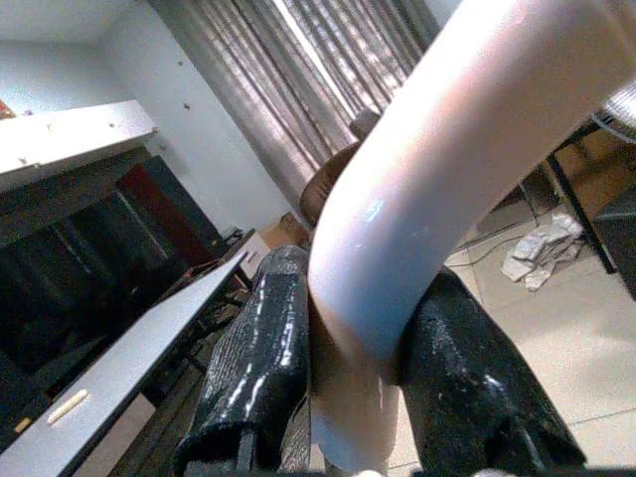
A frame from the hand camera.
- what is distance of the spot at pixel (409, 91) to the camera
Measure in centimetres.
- 6.2 cm
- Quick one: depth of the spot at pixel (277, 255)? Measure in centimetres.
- 8.1 cm
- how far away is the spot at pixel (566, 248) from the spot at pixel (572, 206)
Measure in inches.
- 8.4 in
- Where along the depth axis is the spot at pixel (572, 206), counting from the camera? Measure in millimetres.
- 1128 mm
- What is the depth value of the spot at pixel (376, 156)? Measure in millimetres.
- 63 mm
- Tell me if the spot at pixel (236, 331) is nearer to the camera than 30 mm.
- no
